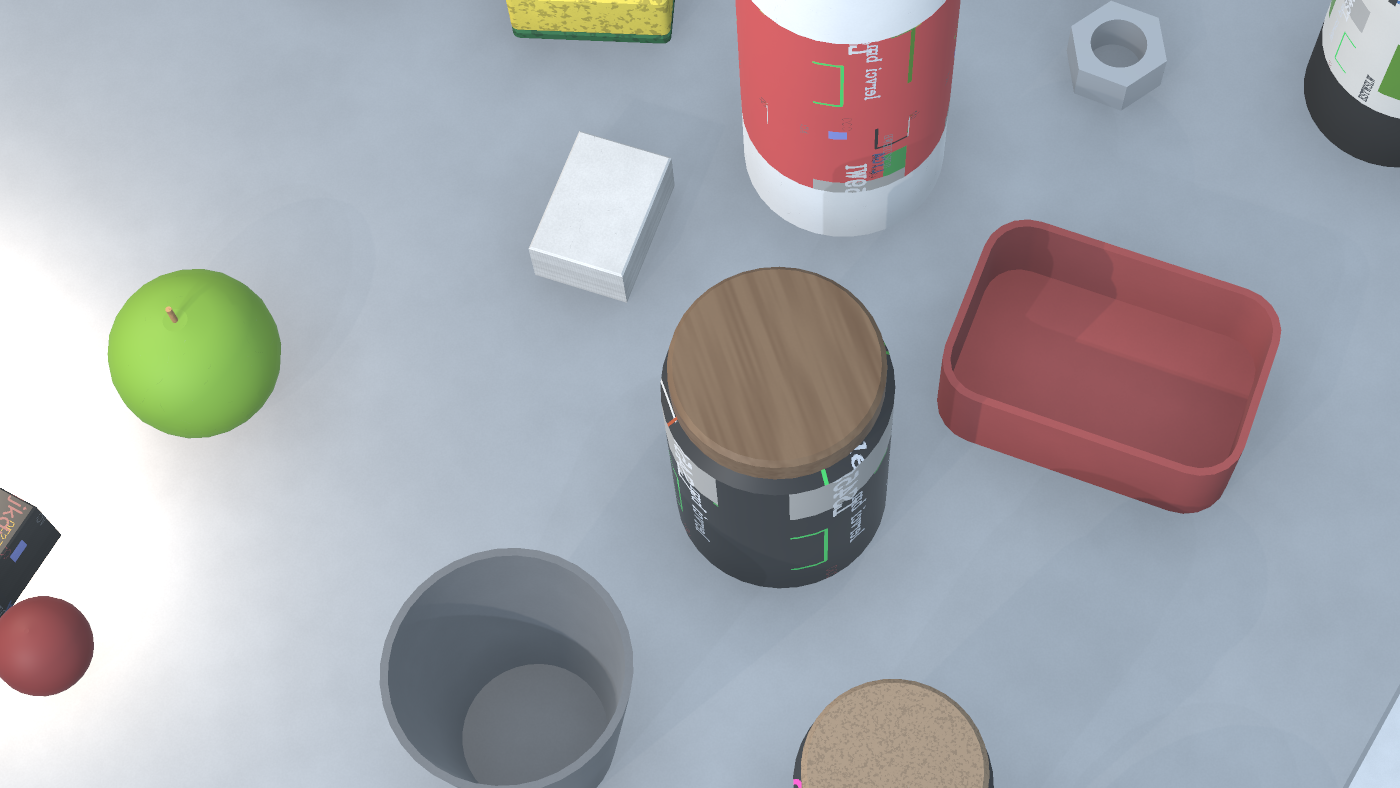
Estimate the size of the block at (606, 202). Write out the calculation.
Physical size ≈ 6.5 cm
Opposite edges: (573, 285), (630, 146)
Size in pixels = sqrt((630 - 573)^2 + (285 - 146)^2) = 150 px
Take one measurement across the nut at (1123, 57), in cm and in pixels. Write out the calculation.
Physical size ≈ 4.3 cm
Opposite edges: (1069, 38), (1163, 72)
Size in pixels = sqrt((1163 - 1069)^2 + (72 - 38)^2) = 100 px
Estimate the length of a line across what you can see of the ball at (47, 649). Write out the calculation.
Physical size ≈ 3.9 cm
Opposite edges: (47, 596), (47, 695)
Size in pixels = 695 - 596 = 99 px
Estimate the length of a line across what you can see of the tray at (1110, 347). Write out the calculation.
Physical size ≈ 9.5 cm
Opposite edges: (1068, 475), (1141, 255)
Size in pixels = sqrt((1141 - 1068)^2 + (475 - 255)^2) = 232 px
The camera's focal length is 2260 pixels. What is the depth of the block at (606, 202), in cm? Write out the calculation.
Distance = focal length * physical size / size in pixels = 2260 * 6.5 / 150 = 97.9 cm
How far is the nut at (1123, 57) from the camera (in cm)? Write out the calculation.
Distance = focal length * physical size / size in pixels = 2260 * 4.3 / 100 = 97.2 cm
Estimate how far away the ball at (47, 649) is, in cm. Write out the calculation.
Distance = focal length * physical size / size in pixels = 2260 * 3.9 / 99 = 89.0 cm
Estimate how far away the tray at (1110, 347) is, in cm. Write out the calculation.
Distance = focal length * physical size / size in pixels = 2260 * 9.5 / 232 = 92.5 cm
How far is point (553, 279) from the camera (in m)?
0.977
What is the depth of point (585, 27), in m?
1.015
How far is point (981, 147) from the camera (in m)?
0.995
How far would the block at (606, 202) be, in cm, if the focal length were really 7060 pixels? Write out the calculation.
Distance = focal length * physical size / size in pixels = 7060 * 6.5 / 150 = 305.9 cm
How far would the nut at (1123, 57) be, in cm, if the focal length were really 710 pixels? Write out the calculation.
Distance = focal length * physical size / size in pixels = 710 * 4.3 / 100 = 30.5 cm
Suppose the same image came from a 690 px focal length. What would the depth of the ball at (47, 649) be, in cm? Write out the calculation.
Distance = focal length * physical size / size in pixels = 690 * 3.9 / 99 = 27.2 cm
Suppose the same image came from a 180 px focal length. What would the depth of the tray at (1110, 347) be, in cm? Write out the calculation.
Distance = focal length * physical size / size in pixels = 180 * 9.5 / 232 = 7.4 cm
